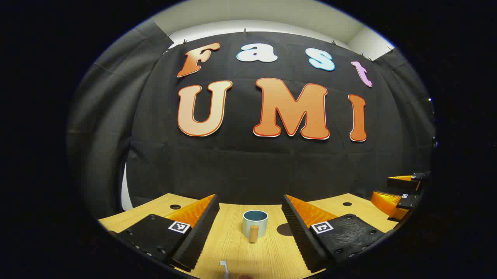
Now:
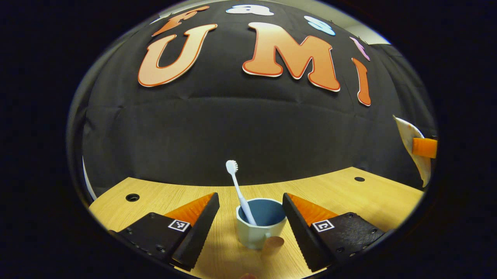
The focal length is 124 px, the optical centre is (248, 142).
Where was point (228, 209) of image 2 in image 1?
[240, 218]
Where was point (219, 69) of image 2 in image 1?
[238, 131]
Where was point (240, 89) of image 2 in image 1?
[252, 146]
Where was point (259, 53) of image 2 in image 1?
[264, 116]
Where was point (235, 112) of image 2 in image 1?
[249, 161]
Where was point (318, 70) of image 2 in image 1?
[309, 124]
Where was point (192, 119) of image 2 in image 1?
[222, 163]
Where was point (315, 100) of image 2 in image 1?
[306, 149]
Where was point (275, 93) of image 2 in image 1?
[275, 148]
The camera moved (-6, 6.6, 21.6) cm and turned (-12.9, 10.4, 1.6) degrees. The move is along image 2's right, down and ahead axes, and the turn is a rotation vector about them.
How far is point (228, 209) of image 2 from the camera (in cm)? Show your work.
Same point in image 1: (240, 218)
Lens distortion: too large to triangulate
Depth by eye ≈ 26.9 cm
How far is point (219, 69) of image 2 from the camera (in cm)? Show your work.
Same point in image 1: (238, 131)
Lens distortion: too large to triangulate
Depth by eye ≈ 29.3 cm
